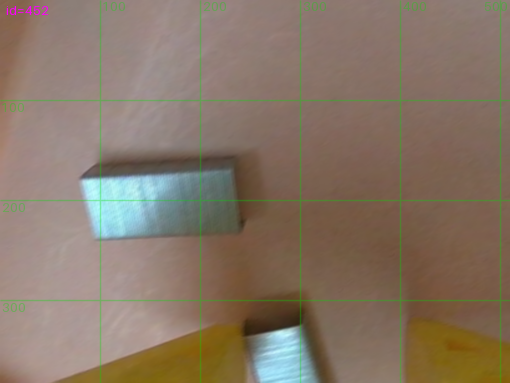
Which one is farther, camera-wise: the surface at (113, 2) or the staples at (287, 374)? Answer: the staples at (287, 374)
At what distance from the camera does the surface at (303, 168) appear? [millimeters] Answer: 89 millimetres
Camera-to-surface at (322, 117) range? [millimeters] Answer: 85 millimetres
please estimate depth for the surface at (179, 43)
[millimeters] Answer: 83 millimetres
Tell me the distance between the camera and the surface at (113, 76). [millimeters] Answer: 86 millimetres
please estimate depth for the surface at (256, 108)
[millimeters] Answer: 86 millimetres
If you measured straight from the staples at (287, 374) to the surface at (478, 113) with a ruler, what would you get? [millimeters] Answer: 64 millimetres
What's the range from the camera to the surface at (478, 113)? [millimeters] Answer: 82 millimetres
